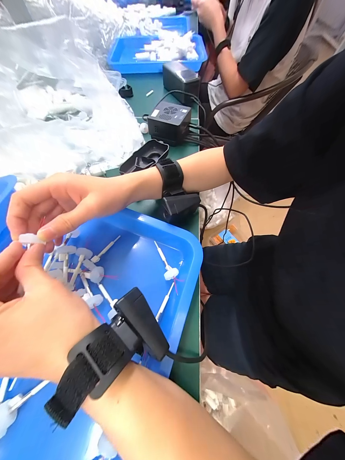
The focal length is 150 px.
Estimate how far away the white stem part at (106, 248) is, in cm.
22.5
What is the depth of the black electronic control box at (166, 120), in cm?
34.5
